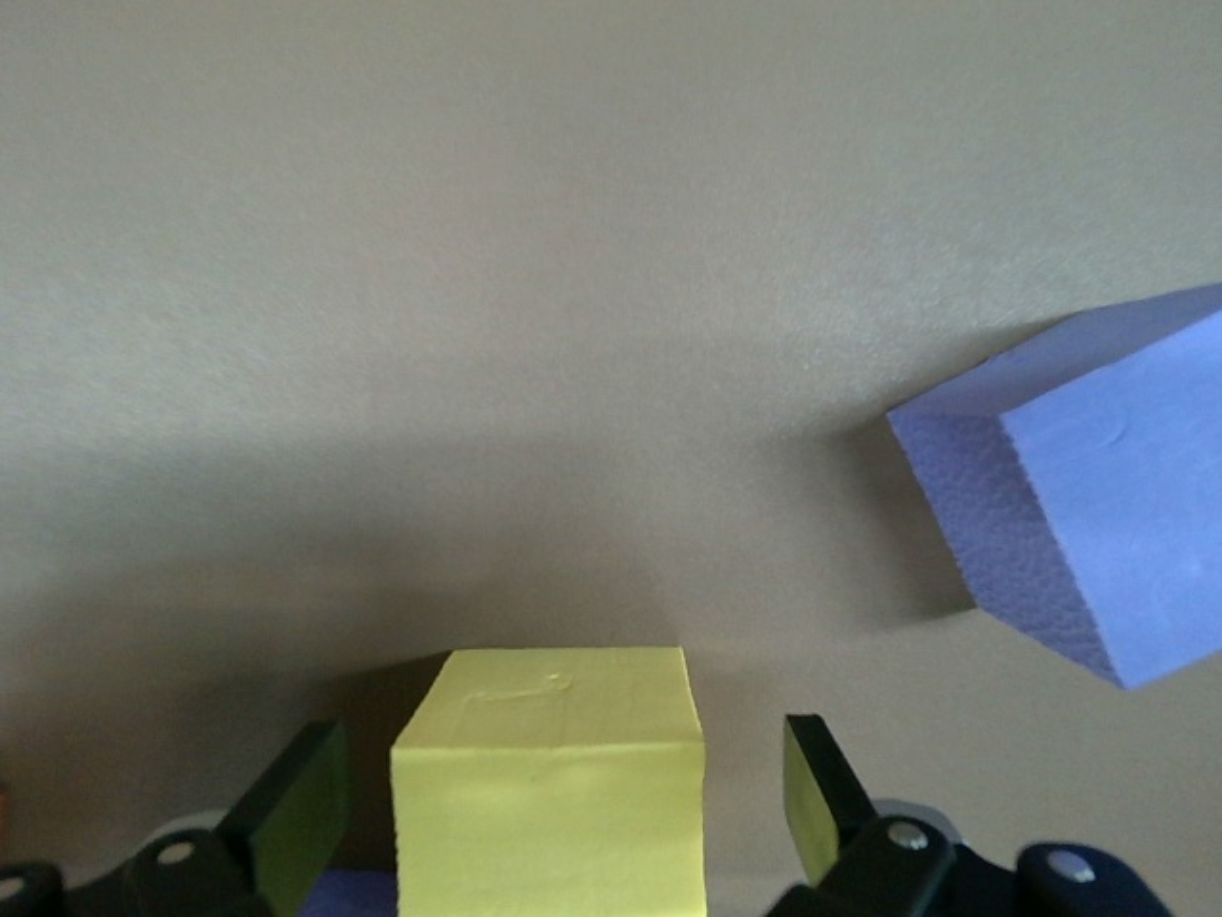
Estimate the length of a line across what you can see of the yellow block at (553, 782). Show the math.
Real size ≈ 5.7 cm
Edges: (394, 785), (701, 781)
Apparent size = √((701 - 394)² + (785 - 781)²) = 307 px
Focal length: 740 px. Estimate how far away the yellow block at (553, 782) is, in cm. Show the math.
Distance = focal length · real size / apparent size = 740 · 5.7 / 307 = 13.7 cm
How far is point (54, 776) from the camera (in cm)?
20.5
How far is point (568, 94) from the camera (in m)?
0.19
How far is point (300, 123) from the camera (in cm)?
19.1
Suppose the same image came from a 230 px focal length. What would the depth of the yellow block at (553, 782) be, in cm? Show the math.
Distance = focal length · real size / apparent size = 230 · 5.7 / 307 = 4.3 cm
